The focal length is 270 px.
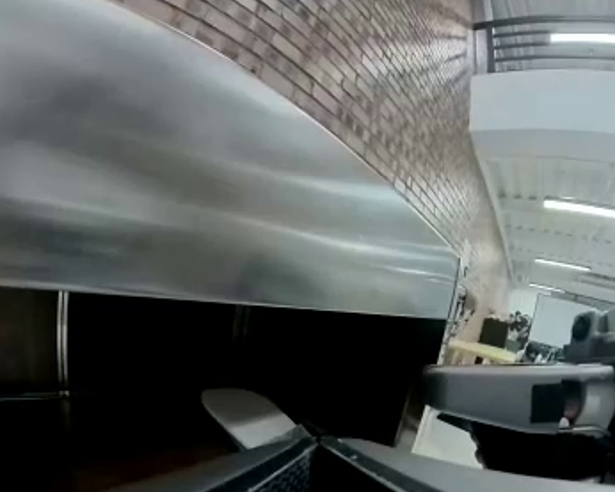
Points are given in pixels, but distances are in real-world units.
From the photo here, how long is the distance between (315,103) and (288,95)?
0.11 meters

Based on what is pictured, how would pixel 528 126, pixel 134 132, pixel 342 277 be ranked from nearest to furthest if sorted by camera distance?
pixel 134 132 < pixel 342 277 < pixel 528 126

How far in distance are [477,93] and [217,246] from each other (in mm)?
2906

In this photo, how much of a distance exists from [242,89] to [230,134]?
17mm

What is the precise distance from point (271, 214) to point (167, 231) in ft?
0.12

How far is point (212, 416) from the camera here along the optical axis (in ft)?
1.01

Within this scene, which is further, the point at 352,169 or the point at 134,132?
the point at 352,169

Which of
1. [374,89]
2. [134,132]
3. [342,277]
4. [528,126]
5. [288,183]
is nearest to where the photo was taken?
[134,132]

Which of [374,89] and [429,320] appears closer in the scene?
[429,320]

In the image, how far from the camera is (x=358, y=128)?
1003 millimetres

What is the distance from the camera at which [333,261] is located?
0.407 ft

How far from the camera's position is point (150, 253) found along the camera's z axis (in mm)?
67

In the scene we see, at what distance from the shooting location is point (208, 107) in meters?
0.08

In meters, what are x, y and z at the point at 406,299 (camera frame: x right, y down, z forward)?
(0.073, 0.037, 0.189)

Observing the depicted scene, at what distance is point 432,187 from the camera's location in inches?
61.74

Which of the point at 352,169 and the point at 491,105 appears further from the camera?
the point at 491,105

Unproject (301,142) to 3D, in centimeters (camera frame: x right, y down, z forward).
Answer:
(-0.2, -4.1, 10.6)

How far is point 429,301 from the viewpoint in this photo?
0.752 ft

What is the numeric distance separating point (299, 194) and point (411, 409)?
0.33 metres

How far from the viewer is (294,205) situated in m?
0.11

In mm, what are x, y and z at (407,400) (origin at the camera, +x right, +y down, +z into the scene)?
(131, 192, 290)

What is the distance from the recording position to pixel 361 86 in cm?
101.1

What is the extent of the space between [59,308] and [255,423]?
14.26 inches
